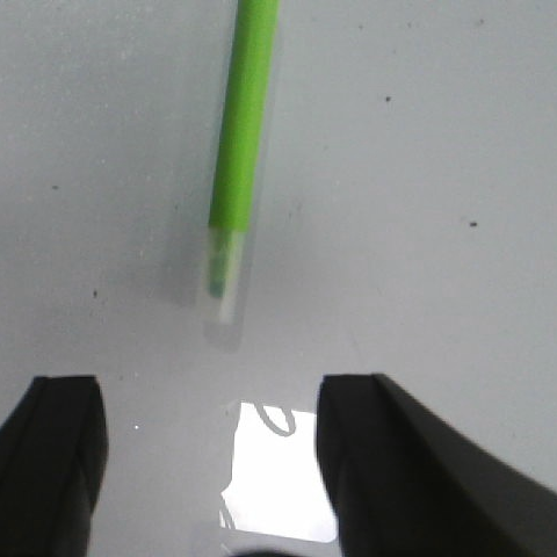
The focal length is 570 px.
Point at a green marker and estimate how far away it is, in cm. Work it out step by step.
Pixel: (245, 86)
Opposite edges: (217, 156), (256, 161)
Size in pixels = √((256 − 217)² + (161 − 156)²) = 39 px
Actual size ≈ 1.6 cm
Distance from the camera = focal length × actual size / size in pixels = 570 × 1.6 / 39 = 23.4 cm
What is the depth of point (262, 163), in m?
0.230
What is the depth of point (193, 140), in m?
0.230
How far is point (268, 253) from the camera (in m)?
0.229
